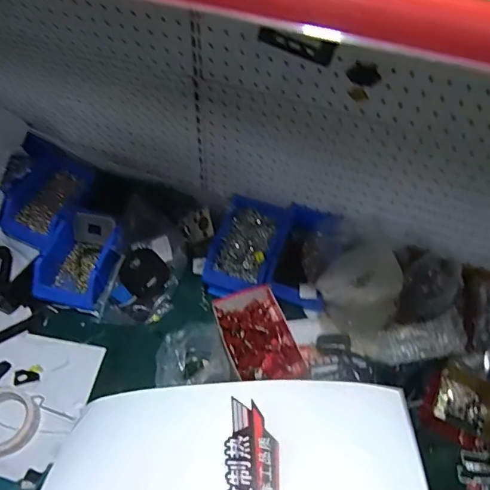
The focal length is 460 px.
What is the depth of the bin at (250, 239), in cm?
88.2
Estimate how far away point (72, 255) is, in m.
0.819
